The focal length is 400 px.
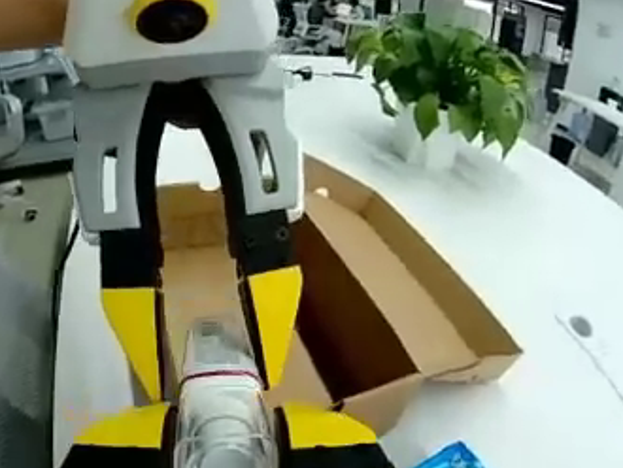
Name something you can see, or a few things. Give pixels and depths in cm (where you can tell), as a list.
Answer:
- open cardboard shoe box (404, 306)
- potted plant (444, 89): 63.1 cm
- white table (603, 259)
- clear cap (225, 448)

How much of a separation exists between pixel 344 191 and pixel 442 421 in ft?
1.004

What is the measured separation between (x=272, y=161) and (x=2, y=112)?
2073mm

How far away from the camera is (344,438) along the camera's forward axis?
0.283ft

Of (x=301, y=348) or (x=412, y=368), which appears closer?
(x=412, y=368)

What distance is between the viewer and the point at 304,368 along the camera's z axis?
0.342 m

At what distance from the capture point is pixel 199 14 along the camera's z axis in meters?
0.102

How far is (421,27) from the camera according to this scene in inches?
23.93

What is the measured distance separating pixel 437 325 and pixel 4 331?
0.399 meters

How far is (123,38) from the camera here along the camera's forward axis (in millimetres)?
104

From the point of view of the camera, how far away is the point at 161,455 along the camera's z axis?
0.077 meters

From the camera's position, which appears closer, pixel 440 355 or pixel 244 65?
pixel 244 65

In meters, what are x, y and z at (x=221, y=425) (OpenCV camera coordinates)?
(-0.022, 0.052, 0.097)

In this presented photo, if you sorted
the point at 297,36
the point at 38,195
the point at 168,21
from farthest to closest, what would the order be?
the point at 297,36
the point at 38,195
the point at 168,21

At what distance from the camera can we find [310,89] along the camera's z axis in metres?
1.181

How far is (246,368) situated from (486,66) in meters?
0.677

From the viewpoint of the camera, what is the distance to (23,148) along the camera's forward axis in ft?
6.106

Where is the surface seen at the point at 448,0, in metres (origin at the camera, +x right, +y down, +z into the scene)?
(2.310, -3.525, 5.176)
